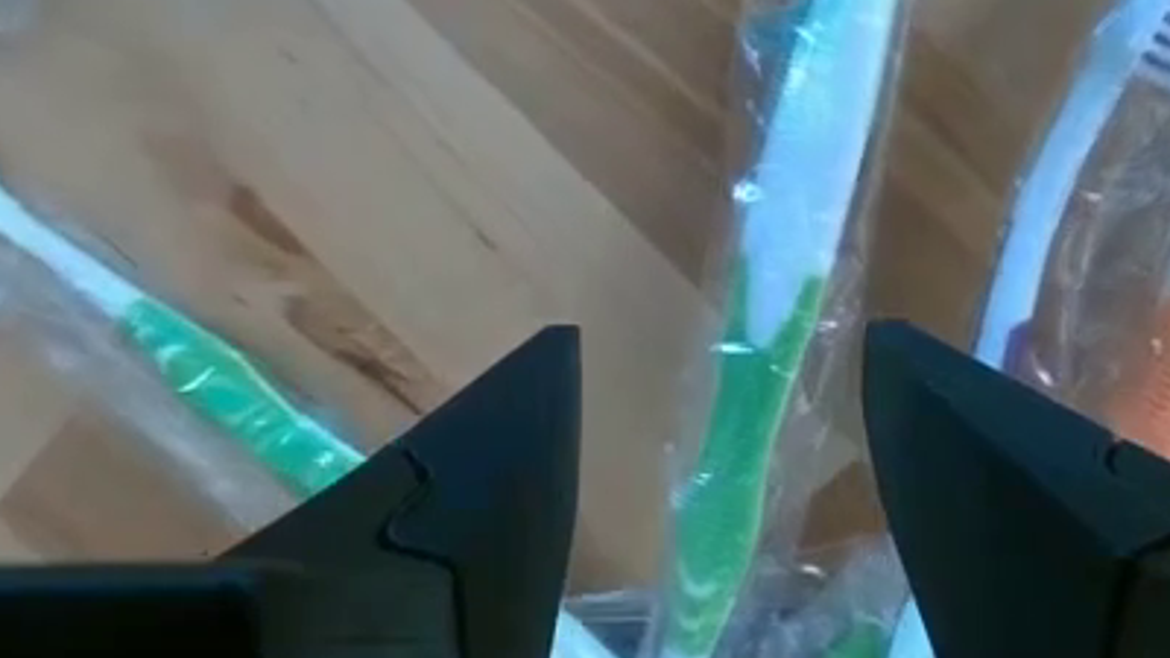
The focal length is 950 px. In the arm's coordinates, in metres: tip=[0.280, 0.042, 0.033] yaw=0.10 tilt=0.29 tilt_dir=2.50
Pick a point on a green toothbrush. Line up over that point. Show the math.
Green toothbrush: at (799, 223)
Spot straight below the gripper: (757, 306)
Error right in the image ~ 0.005 m
Error up in the image ~ 0.012 m
Image right, in the arm's axes = (cos(yaw), sin(yaw)) = (cos(0.10), sin(0.10)) = (0.995, 0.100)
Image up, in the arm's axes = (-sin(yaw), cos(yaw)) = (-0.100, 0.995)
Move = error right * image right + error up * image up = 0.005 * (0.995, 0.100) + 0.012 * (-0.100, 0.995) = (0.004, 0.012) m
Target = tip + move = (0.280, 0.042) + (0.004, 0.012) = (0.284, 0.054) m
Length of the move = sqrt(0.004**2 + 0.012**2) = 0.013 m
Already lined up (within 0.02 m)? 0.013 < 0.02, so yes
